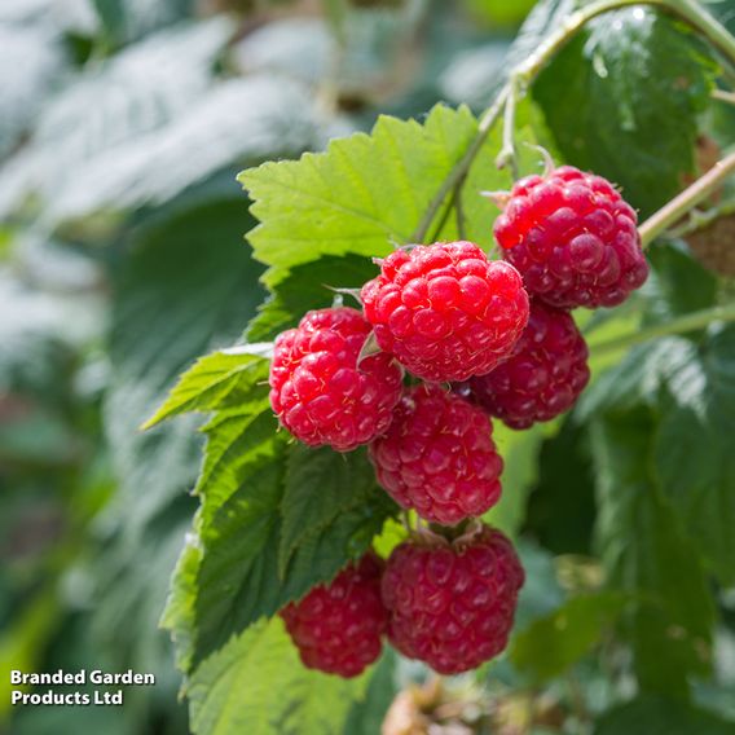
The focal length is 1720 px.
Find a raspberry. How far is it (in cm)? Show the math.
Position in the image: (445, 309)
Edges: (362, 299), (527, 320)
Size in the image = √((527 − 362)² + (320 − 299)²) = 166 px
True size ≈ 2.1 cm
Distance = focal length × true size ÷ size in the image = 1720 × 2.1 ÷ 166 = 21.8 cm
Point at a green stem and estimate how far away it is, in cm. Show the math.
Position in the image: (461, 164)
Edges: (414, 242), (507, 87)
Size in the image = √((507 − 414)² + (242 − 87)²) = 181 px
True size ≈ 2.6 cm
Distance = focal length × true size ÷ size in the image = 1720 × 2.6 ÷ 181 = 24.7 cm
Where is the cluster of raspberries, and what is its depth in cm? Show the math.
Position in the image: (449, 410)
Edges: (340, 670), (554, 170)
Size in the image = √((554 − 340)² + (670 − 170)²) = 544 px
True size ≈ 7.2 cm
Distance = focal length × true size ÷ size in the image = 1720 × 7.2 ÷ 544 = 22.8 cm
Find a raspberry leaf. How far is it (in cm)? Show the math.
Position in the image: (373, 190)
Edges: (249, 234), (533, 139)
Size in the image = √((533 − 249)² + (234 − 139)²) = 299 px
True size ≈ 4.4 cm
Distance = focal length × true size ÷ size in the image = 1720 × 4.4 ÷ 299 = 25.3 cm
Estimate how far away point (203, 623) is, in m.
0.240
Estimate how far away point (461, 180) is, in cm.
25.1
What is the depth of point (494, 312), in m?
0.214
